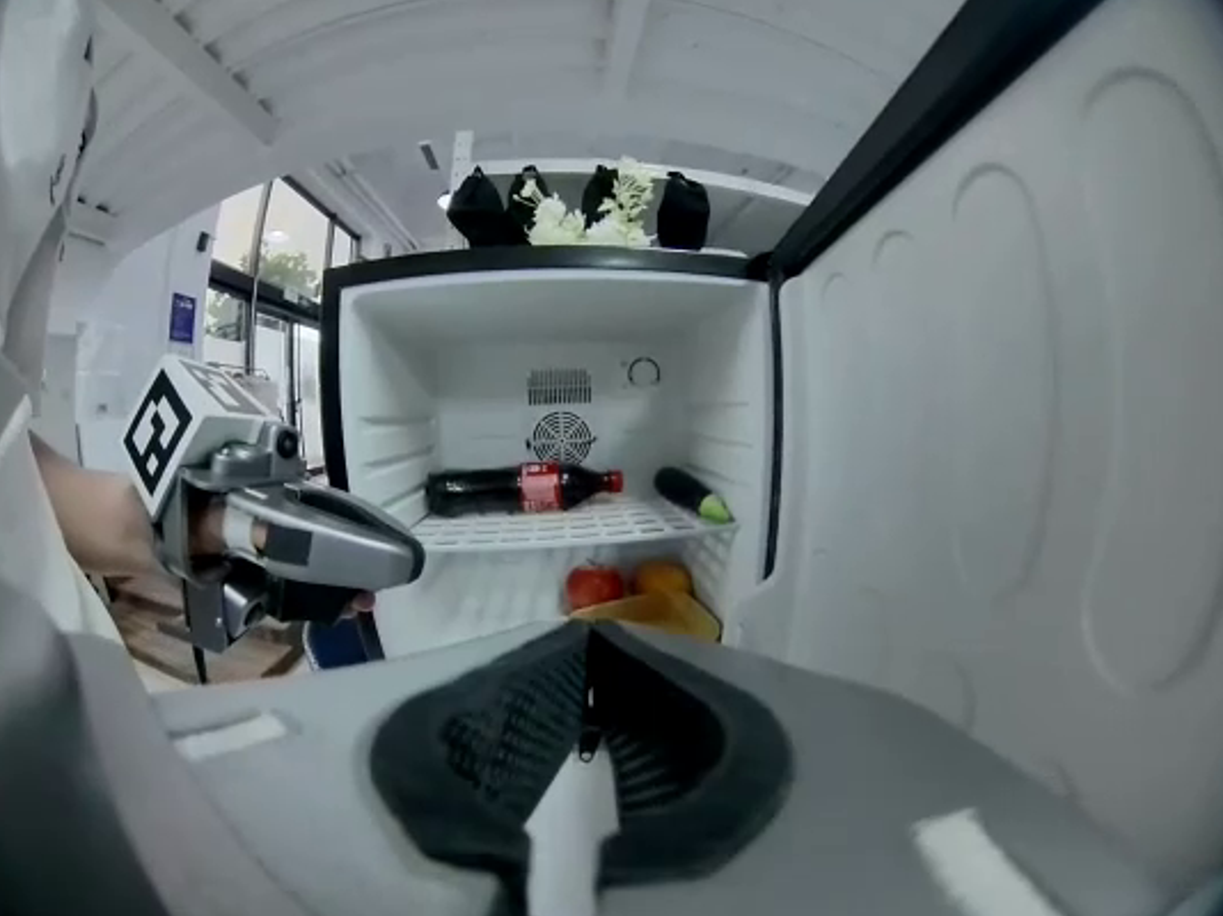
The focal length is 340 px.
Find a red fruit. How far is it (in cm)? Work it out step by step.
Location: (596, 589)
Endpoints: (564, 588), (624, 588)
Apparent span = 624 - 564 = 60 px
True span ~ 8.2 cm
Depth = focal length * true span / apparent span = 340 * 8.2 / 60 = 46.5 cm
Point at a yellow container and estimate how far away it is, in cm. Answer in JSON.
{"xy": [681, 612], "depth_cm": 43.1}
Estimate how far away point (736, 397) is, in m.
0.339
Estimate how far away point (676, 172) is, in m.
0.891
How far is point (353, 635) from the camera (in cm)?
49.5
